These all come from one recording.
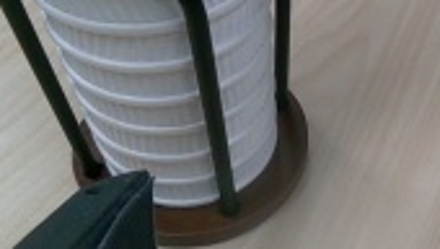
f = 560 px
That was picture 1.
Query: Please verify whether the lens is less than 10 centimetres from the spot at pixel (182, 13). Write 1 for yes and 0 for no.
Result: 0
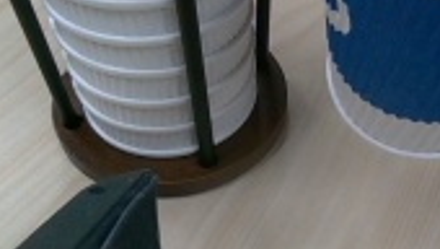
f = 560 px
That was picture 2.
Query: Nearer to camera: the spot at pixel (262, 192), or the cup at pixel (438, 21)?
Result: The cup at pixel (438, 21)
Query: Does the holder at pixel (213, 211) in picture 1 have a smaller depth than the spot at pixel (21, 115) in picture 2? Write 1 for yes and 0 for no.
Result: 1
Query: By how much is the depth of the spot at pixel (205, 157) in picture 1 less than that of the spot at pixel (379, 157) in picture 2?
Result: 4 centimetres
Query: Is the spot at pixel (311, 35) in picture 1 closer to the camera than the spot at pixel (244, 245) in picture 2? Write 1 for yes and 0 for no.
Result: 0
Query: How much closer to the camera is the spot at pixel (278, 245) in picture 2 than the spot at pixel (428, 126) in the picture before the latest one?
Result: 5 centimetres
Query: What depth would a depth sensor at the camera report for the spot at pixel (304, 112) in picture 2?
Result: 28 centimetres
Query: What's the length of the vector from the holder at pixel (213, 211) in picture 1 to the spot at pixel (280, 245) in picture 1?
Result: 3 centimetres
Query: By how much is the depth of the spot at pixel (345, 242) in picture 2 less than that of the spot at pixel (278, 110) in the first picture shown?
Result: 4 centimetres
